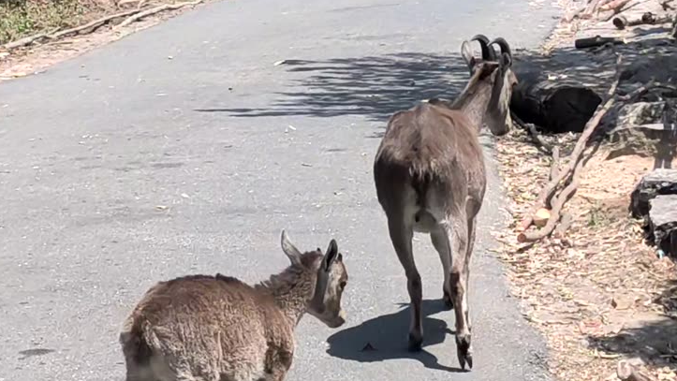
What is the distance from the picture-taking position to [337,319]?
21.7 ft

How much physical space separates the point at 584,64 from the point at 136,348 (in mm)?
11595

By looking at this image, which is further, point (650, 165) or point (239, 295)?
point (650, 165)

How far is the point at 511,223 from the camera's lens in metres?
11.2

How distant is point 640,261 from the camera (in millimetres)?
9806

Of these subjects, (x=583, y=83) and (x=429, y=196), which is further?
(x=583, y=83)

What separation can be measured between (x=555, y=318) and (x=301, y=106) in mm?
7035

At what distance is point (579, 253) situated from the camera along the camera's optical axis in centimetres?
1024

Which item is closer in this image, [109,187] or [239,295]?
[239,295]

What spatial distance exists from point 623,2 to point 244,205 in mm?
12052

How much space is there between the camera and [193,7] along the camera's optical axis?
24.6 meters

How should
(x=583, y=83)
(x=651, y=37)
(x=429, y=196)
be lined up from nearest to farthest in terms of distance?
(x=429, y=196), (x=583, y=83), (x=651, y=37)

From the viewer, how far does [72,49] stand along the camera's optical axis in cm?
2032

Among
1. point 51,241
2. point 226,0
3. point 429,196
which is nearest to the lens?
point 429,196

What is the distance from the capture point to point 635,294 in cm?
921

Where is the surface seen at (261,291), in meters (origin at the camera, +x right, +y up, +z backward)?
(-0.33, -0.43, -6.25)

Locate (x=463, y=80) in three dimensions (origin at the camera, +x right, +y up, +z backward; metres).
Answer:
(1.40, 1.23, -16.67)

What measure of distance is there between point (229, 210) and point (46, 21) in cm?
1139

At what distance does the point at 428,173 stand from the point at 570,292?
1.92 meters

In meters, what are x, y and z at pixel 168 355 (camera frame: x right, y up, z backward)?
(-0.63, -0.61, -5.46)

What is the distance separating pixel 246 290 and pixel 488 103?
13.2 ft

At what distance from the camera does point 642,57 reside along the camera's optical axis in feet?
51.9

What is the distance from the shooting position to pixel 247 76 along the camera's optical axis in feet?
57.2
